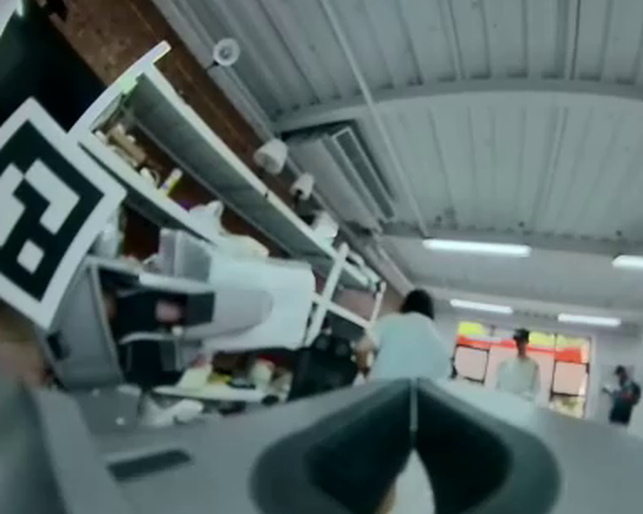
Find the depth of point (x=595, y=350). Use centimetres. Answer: Roughly 330.2 centimetres.
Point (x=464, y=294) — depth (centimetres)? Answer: Roughly 432.4 centimetres.
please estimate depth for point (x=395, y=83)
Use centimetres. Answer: Roughly 162.7 centimetres.
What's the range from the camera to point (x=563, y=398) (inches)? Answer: Roughly 137.9 inches.
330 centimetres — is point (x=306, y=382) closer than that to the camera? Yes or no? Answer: Yes.
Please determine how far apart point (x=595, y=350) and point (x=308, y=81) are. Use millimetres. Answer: Roughly 7328 millimetres.
